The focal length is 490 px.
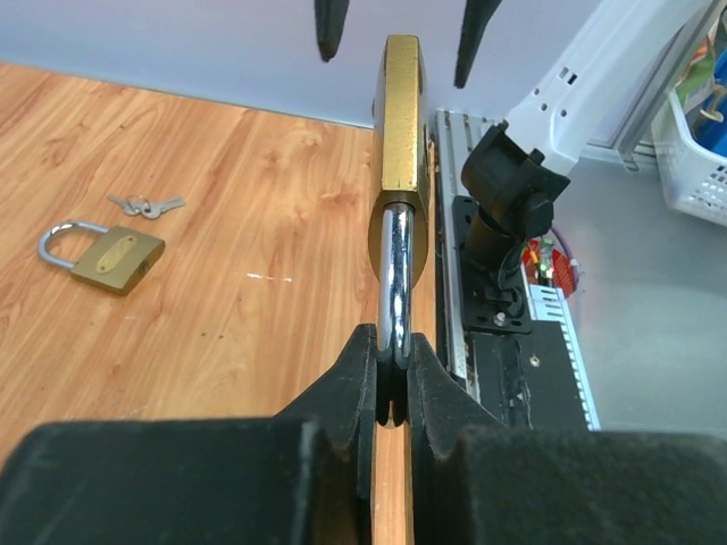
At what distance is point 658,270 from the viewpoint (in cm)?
56.4

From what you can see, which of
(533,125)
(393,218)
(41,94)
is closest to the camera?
(393,218)

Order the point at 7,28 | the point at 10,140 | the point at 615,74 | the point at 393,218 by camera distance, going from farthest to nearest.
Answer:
the point at 7,28, the point at 10,140, the point at 615,74, the point at 393,218

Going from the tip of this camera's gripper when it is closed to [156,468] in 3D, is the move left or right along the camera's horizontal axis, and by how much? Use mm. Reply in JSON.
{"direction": "left", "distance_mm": 23}

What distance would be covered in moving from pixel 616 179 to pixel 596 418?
0.408 metres

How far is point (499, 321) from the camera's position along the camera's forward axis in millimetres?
466

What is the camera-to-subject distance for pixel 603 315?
504 millimetres

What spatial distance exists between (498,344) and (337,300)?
15.9 centimetres

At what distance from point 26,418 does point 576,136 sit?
1.545 ft

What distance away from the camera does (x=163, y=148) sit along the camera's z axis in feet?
1.933

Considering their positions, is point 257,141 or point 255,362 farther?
point 257,141

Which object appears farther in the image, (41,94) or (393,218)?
(41,94)

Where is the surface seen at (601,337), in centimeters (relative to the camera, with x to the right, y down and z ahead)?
(24.3, 6.7, 48.3)

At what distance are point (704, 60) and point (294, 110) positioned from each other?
23.19 inches

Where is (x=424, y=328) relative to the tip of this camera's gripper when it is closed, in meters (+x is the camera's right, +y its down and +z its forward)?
(0.049, 0.033, 0.315)

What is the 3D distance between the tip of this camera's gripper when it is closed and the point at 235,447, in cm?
11.6

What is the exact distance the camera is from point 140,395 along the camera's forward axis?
384mm

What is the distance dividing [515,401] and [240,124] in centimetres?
47.6

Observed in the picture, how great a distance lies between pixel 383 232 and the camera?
118mm

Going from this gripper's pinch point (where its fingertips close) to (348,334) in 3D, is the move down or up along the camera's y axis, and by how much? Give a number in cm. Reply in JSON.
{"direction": "down", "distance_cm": 3.6}

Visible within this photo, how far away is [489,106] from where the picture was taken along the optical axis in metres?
0.736

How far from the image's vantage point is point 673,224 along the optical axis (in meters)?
0.634

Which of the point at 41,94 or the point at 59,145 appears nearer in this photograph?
the point at 59,145

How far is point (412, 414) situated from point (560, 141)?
37.2 cm

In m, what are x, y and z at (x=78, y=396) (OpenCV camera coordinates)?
(-0.212, 0.093, 0.377)

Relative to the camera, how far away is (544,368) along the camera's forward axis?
44.5 cm

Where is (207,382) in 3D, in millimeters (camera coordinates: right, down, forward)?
(-124, 88, 398)
